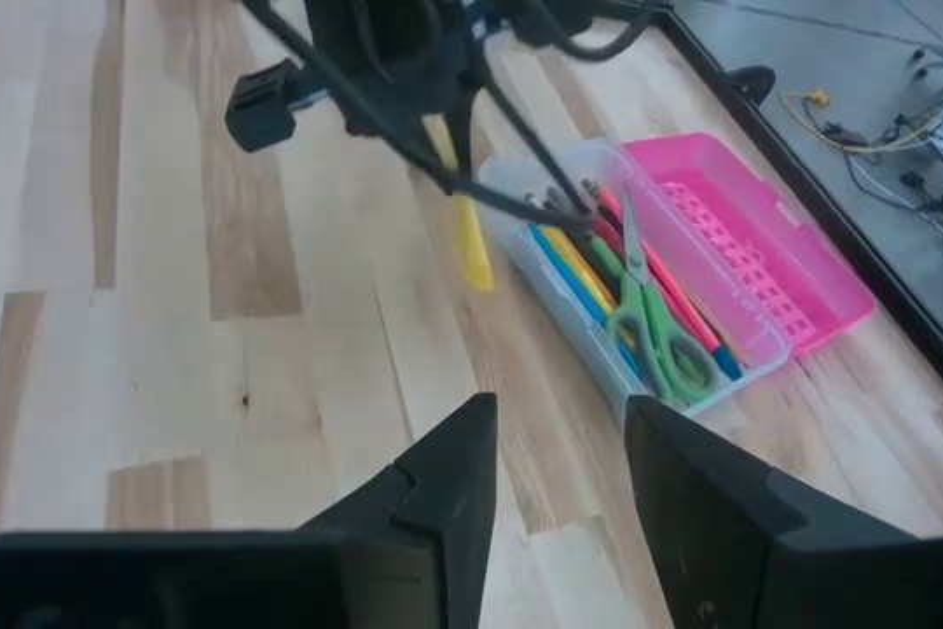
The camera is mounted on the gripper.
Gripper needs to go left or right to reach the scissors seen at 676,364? right
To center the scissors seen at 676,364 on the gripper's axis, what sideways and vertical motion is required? right: 0.093m, then down: 0.095m
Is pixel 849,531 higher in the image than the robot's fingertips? nope
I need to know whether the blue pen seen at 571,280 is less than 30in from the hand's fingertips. yep
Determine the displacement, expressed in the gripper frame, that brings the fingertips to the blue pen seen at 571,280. right: 0.031m, then down: 0.053m, then forward: 0.269m
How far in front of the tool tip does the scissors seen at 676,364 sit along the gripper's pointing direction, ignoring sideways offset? ~0.226m
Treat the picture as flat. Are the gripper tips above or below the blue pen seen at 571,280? below
